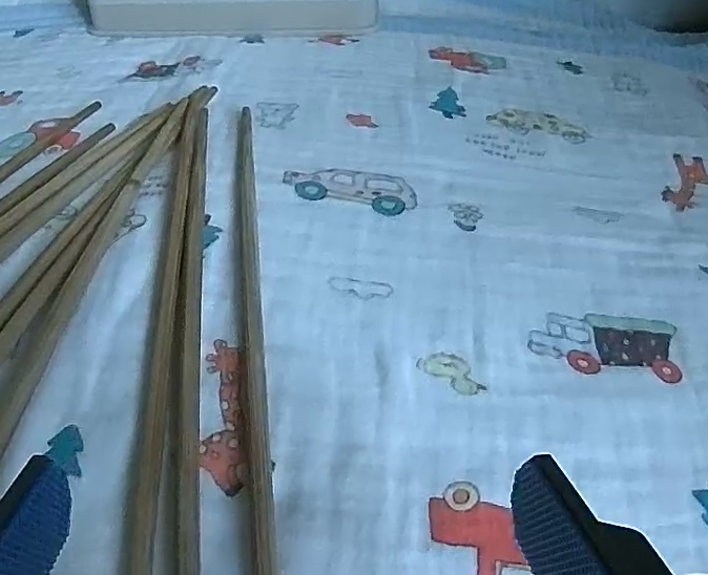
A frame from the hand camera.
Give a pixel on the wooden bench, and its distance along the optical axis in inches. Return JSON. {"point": null, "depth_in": null}
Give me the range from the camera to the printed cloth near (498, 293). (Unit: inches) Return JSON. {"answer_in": 9.0}
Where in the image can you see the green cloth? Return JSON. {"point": null}
